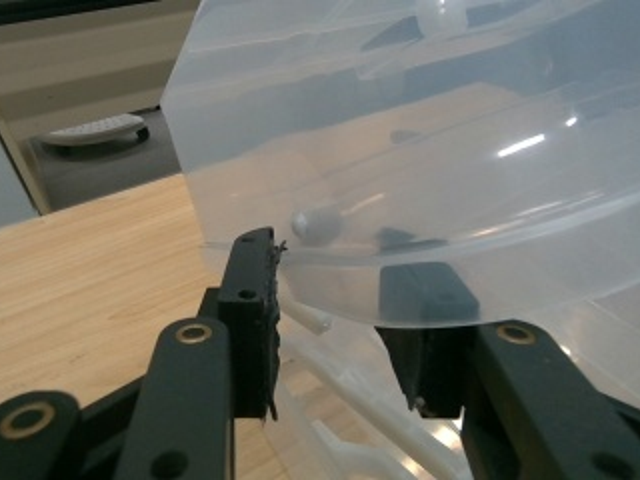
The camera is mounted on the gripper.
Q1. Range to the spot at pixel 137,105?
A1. 51.8 inches

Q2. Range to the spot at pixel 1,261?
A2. 14.7 inches

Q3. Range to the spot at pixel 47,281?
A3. 14.0 inches

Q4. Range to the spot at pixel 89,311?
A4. 13.0 inches

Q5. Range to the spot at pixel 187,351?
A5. 2.6 inches

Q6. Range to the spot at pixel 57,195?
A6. 59.2 inches

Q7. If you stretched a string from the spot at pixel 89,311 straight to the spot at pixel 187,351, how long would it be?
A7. 12.4 inches

